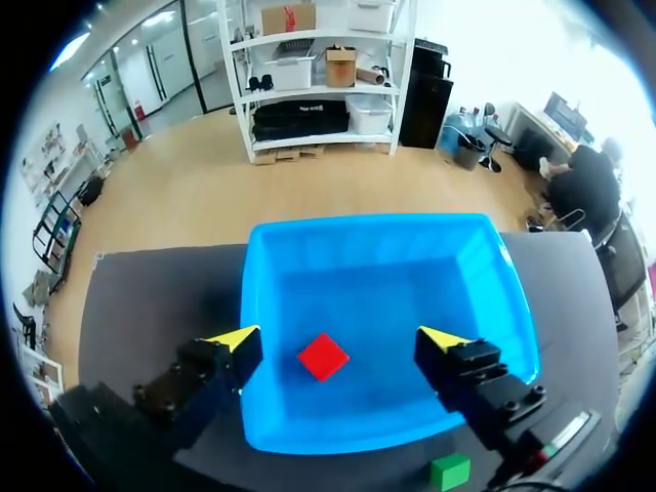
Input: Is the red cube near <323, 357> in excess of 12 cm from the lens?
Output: yes
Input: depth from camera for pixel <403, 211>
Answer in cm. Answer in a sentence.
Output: Pixel <403, 211> lies at roughly 124 cm from the camera.
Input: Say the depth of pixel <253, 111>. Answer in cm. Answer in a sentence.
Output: Pixel <253, 111> appears at a camera distance of 132 cm.
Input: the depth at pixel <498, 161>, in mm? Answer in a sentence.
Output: Looking through the camera, pixel <498, 161> is about 1713 mm away.
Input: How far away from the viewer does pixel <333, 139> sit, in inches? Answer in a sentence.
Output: From the lens, pixel <333, 139> is about 56 in away.
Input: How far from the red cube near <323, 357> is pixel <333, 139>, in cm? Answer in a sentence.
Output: The 3D distance between pixel <333, 139> and the red cube near <323, 357> comes to 155 cm.
